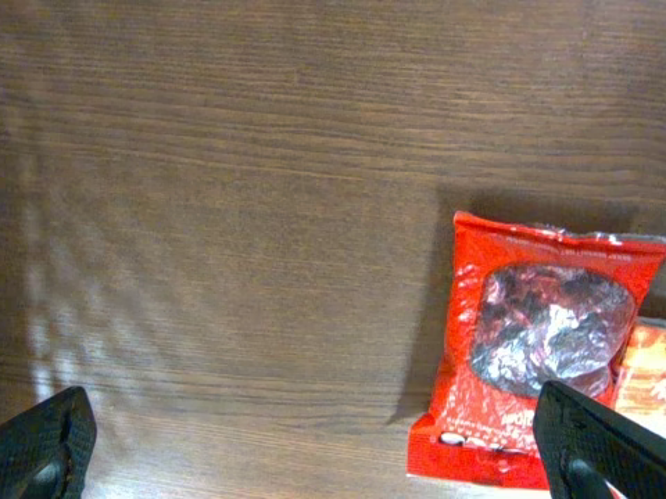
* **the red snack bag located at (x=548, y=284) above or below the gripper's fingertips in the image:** above
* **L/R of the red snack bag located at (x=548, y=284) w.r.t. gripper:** right
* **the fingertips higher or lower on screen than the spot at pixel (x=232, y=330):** lower
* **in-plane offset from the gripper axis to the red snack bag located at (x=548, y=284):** right 13 centimeters / down 5 centimeters
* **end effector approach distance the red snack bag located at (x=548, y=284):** 14 centimeters
